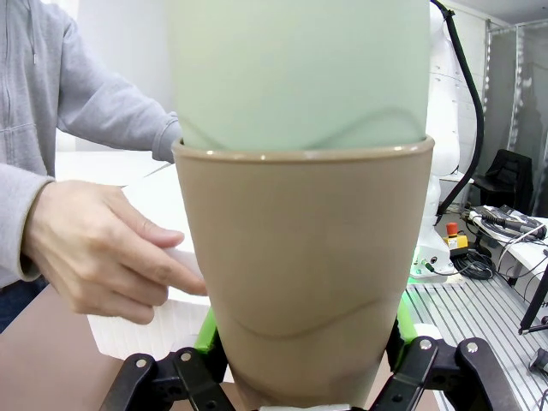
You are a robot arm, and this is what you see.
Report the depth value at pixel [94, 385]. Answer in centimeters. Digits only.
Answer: 27.7
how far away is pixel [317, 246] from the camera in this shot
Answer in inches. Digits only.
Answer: 2.7
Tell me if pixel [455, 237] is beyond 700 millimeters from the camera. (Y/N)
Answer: Y
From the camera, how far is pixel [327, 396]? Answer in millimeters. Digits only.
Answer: 103
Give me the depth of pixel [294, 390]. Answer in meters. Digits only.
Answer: 0.102
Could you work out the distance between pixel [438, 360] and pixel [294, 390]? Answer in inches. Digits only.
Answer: 2.1
